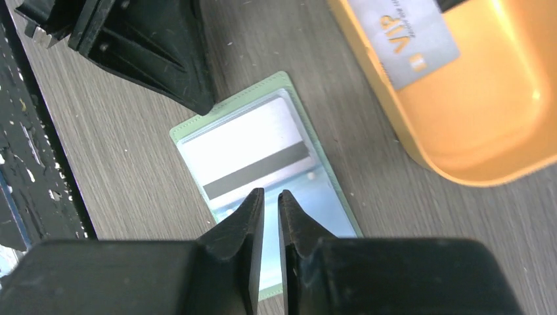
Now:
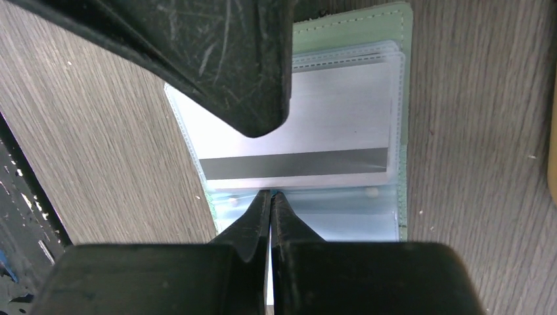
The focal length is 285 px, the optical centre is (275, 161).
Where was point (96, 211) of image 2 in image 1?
hidden
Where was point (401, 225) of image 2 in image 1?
[342, 206]
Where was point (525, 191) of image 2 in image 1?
[405, 163]
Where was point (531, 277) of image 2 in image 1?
[443, 225]
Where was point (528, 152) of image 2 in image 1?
[392, 138]
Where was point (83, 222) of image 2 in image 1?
hidden
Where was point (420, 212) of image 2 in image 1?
[352, 194]
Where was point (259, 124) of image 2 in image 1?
moved
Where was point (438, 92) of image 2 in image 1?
[330, 118]
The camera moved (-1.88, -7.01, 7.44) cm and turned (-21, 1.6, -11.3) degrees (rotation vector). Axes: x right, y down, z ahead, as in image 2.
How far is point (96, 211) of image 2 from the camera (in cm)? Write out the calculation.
In image 1: hidden, so can't triangulate
Depth ≈ 18.2 cm
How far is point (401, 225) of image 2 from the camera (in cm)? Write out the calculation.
In image 1: (342, 206)
Lens distortion: small
With the camera's turn undone = (342, 206) rotated by (21, -1.6, 11.3) degrees = (334, 113)
Shift in y = 113 − 225 = -112 px
Pixels from centre = 113 − 161 = -48 px
Depth = (focal length × move down − pixels from centre × move ahead) ÷ shift = (285 × (-7.01) − (-48) × 7.44) ÷ (-112) = (-1997.85 − (-357.12)) ÷ (-112) = -1640.73 ÷ (-112) = 14.6 cm
